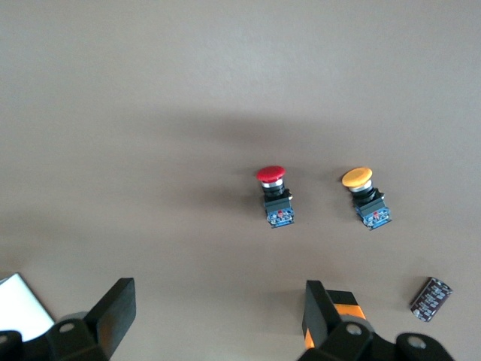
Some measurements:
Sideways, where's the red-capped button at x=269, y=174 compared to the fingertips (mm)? Right by 48 mm
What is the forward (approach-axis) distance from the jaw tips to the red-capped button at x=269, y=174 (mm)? 219 mm
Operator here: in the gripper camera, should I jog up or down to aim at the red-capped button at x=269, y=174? Up
